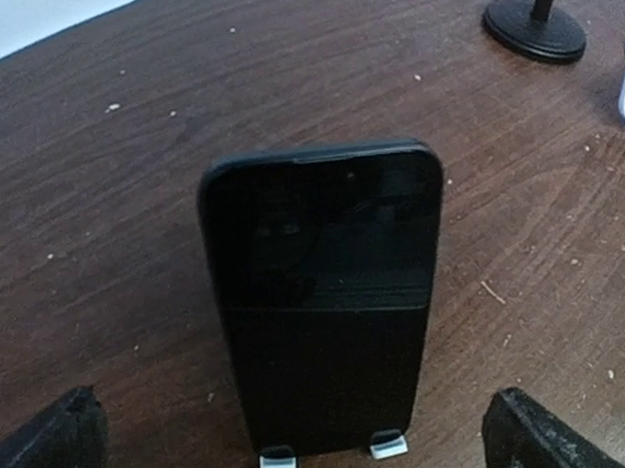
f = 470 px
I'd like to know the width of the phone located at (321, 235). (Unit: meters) Probably around 0.070m.
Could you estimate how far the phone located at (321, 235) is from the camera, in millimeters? Close to 136mm.
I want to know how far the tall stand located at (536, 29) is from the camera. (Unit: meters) Close to 0.395m.
